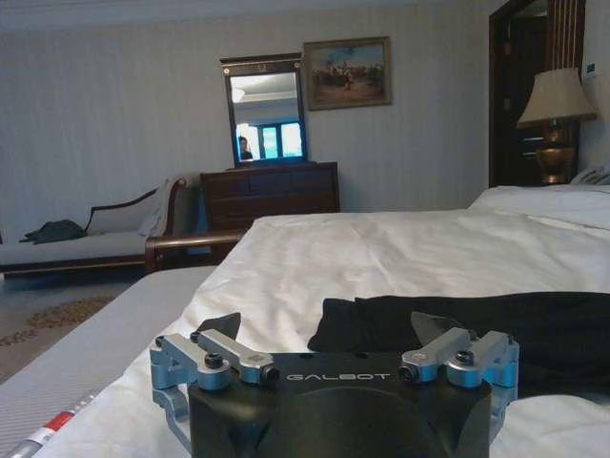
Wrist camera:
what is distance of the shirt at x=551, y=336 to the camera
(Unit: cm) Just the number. 43
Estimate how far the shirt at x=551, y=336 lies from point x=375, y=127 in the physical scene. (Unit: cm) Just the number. 342
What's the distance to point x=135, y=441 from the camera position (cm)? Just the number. 32
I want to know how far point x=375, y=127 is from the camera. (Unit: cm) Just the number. 364
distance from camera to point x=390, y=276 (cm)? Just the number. 74
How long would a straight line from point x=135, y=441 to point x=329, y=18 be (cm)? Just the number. 384
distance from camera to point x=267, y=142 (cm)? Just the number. 359
